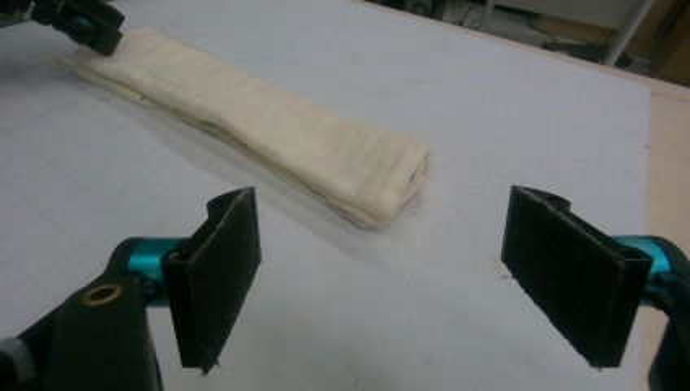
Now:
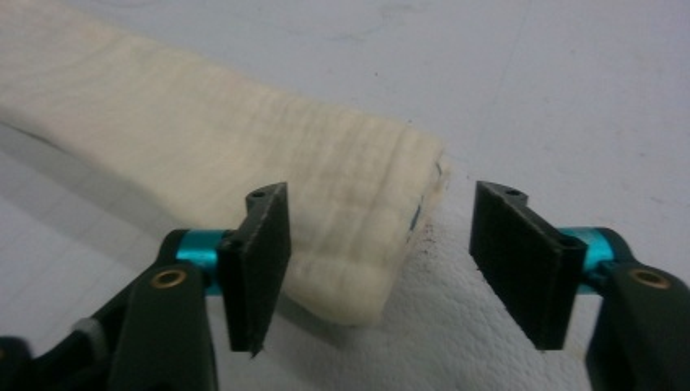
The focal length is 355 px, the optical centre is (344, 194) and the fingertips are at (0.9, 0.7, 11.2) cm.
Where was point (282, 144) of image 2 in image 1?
[341, 141]
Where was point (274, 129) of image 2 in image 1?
[337, 134]
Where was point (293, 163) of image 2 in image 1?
[347, 151]
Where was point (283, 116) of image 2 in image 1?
[343, 128]
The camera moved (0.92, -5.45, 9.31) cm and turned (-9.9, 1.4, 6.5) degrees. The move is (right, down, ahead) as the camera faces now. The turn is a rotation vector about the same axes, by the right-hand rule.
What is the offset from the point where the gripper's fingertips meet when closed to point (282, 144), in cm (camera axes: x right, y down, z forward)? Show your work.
In image 1: (341, 141)
Lens distortion: small
With the camera's turn undone = (341, 141) rotated by (9.9, -1.4, -6.5) degrees = (322, 77)
Disparity in y = 77 - 144 = -67 px
Pixels from centre = 77 - 194 = -117 px
Depth = (focal length * move down - pixels from centre * move ahead) / disparity = (355 * (-5.45) - (-117) * 9.31) / (-67) = (-1934.75 - (-1089.27)) / (-67) = -845.48 / (-67) = 12.6 cm
Right of the camera = (x - centre x) * depth / focal length = (282 - 344) * 12.6 / 355 = -2.2 cm
Down from the camera = (y - centre y) * depth / focal length = (144 - 194) * 12.6 / 355 = -1.8 cm
From the fingertips = (right, down, depth) - fingertips = (-2.2, -1.8, 12.6) - (0.9, 0.7, 11.2) = (-3.1, -2.5, 1.4) cm
Between the fingers? no
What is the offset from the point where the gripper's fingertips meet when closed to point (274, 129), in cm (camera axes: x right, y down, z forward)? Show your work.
In image 1: (337, 134)
Lens distortion: small
With the camera's turn undone = (337, 134) rotated by (9.9, -1.4, -6.5) degrees = (317, 70)
Disparity in y = 70 - 129 = -59 px
Pixels from centre = 70 - 194 = -124 px
Depth = (focal length * move down - pixels from centre * move ahead) / disparity = (355 * (-5.45) - (-124) * 9.31) / (-59) = (-1934.75 - (-1154.44)) / (-59) = -780.31 / (-59) = 13.2 cm
Right of the camera = (x - centre x) * depth / focal length = (274 - 344) * 13.2 / 355 = -2.6 cm
Down from the camera = (y - centre y) * depth / focal length = (129 - 194) * 13.2 / 355 = -2.4 cm
From the fingertips = (right, down, depth) - fingertips = (-2.6, -2.4, 13.2) - (0.9, 0.7, 11.2) = (-3.5, -3.1, 2.0) cm
Between the fingers? no
